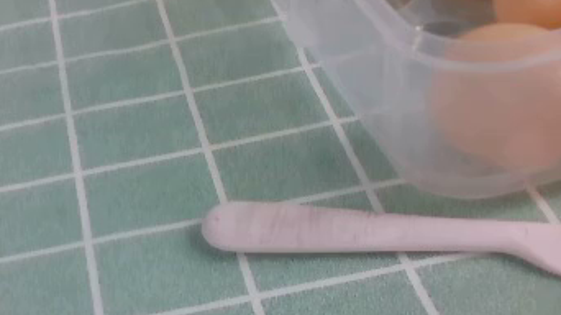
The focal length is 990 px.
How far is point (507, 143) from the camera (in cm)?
30.0
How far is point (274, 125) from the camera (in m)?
0.359
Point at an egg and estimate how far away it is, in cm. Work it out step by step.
Location: (525, 117)
Edge pixels: (489, 161), (545, 30)
Apparent size = √((545 - 489)² + (161 - 30)²) = 142 px
Real size ≈ 4.4 cm
Distance from the camera = focal length · real size / apparent size = 990 · 4.4 / 142 = 30.7 cm
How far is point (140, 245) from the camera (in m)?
0.326
